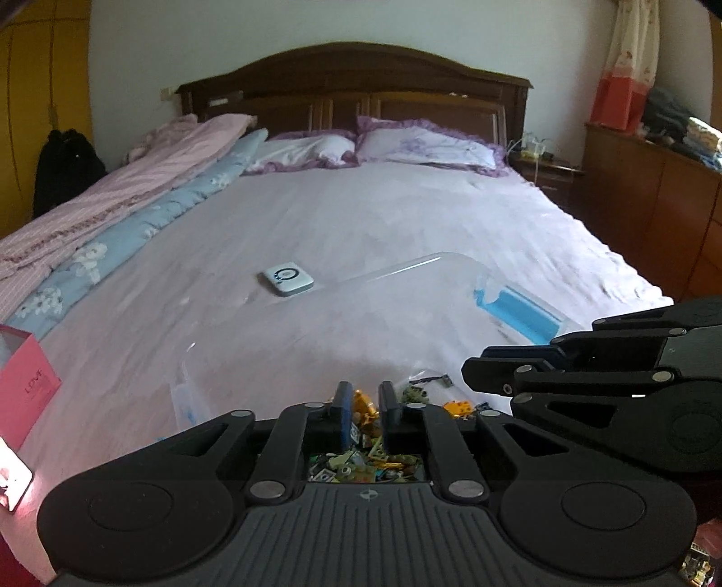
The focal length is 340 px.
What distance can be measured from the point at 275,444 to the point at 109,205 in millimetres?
922

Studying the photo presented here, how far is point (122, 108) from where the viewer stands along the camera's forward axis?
5.226 feet

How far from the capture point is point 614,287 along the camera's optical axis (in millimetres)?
578

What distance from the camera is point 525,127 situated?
1.669 metres

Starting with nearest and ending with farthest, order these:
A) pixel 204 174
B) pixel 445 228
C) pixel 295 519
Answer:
1. pixel 295 519
2. pixel 445 228
3. pixel 204 174

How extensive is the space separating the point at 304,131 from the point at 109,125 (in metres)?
1.612

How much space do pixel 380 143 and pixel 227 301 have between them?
4.370 ft

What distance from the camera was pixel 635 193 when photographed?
1.273m

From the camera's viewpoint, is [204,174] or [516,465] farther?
[204,174]

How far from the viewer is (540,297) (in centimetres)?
54.4

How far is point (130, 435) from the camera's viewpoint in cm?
29.3

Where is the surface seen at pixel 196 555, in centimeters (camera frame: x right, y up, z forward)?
(-2.8, -3.9, 3.8)

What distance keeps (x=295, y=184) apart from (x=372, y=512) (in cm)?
121.8

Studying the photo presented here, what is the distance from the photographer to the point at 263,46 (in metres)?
1.454

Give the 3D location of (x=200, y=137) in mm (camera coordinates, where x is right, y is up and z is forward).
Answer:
(-769, 784, 1246)

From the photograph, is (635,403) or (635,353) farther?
(635,353)

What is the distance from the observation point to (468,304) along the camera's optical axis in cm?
51.6

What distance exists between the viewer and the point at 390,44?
1.453 metres

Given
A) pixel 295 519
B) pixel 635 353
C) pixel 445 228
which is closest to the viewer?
pixel 295 519

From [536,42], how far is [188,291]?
2194 mm

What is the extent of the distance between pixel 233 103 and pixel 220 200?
1.069 m

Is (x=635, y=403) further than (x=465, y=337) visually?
No

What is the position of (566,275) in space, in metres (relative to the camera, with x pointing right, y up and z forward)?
(0.408, 0.074, 0.616)
